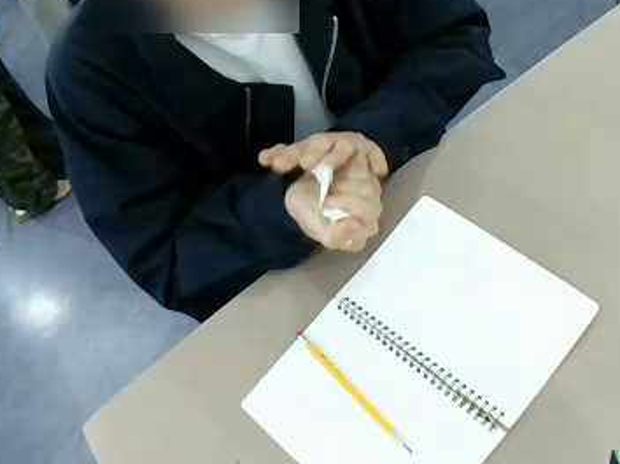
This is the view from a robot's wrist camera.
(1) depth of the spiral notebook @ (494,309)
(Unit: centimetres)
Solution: It's about 56.1cm away.
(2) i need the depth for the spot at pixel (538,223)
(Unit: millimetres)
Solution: I'd estimate 590mm.
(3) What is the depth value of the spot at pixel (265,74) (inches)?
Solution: About 25.7in from the camera.
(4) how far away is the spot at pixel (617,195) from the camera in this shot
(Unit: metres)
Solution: The spot at pixel (617,195) sits about 0.579m away.
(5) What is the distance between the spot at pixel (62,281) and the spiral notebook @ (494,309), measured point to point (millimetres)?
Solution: Looks like 1634mm.
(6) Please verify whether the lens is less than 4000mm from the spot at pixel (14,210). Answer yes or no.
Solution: Yes.
